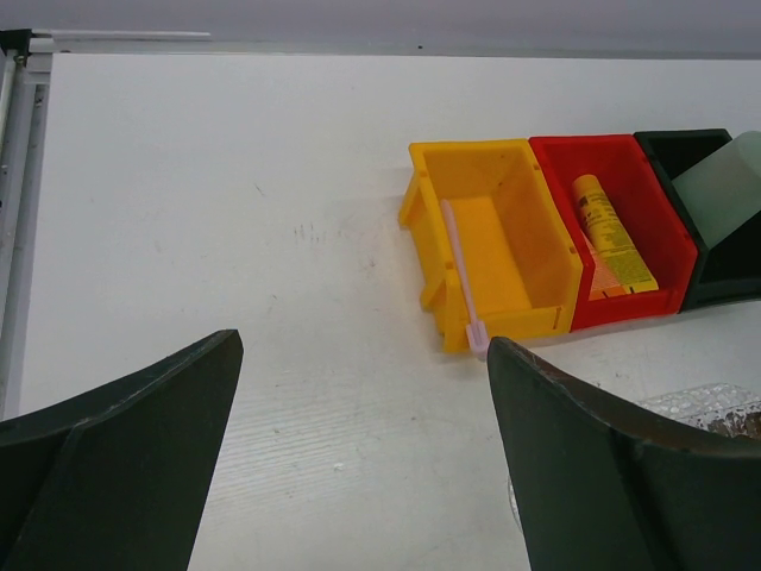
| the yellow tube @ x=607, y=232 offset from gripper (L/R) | 22.7 centimeters to the right. |
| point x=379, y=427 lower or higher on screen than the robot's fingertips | Lower. |
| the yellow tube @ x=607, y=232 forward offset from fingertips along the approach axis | 25.6 centimeters. |
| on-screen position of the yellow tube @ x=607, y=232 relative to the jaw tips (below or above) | Above. |
